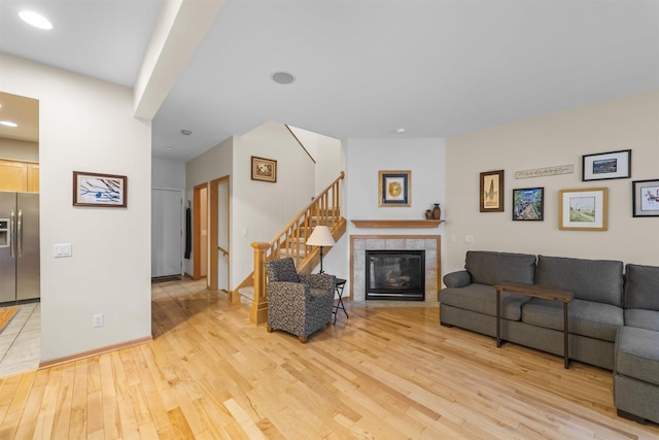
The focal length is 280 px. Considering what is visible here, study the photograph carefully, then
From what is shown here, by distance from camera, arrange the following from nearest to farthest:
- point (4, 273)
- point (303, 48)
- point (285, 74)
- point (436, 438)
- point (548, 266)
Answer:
point (436, 438)
point (303, 48)
point (285, 74)
point (548, 266)
point (4, 273)

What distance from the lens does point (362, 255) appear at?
457 centimetres

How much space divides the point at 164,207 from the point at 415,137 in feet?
17.6

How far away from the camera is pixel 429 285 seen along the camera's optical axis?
448 centimetres

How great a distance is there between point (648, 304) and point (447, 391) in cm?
221

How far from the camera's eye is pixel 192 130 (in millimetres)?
4172

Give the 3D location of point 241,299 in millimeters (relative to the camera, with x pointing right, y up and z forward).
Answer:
(-1403, -1263, 4523)

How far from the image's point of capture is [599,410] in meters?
1.98

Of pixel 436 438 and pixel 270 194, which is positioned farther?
pixel 270 194

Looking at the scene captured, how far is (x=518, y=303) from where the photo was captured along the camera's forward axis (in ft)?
9.95

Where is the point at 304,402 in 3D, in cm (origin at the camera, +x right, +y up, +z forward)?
(-18, -132, 205)

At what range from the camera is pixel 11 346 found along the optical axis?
9.36 ft

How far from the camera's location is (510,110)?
344 cm

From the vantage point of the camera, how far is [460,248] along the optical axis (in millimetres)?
4355

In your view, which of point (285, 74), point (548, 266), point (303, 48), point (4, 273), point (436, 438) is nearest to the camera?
point (436, 438)

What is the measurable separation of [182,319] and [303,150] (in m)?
3.51

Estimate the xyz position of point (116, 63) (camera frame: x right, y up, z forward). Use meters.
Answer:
(-1.83, 1.35, 2.45)

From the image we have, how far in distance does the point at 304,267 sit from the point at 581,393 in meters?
3.11

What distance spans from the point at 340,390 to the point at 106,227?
104 inches

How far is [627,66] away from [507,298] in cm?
239

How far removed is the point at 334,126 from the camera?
4.02 meters

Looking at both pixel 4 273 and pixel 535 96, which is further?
pixel 4 273

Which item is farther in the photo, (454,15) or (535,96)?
(535,96)
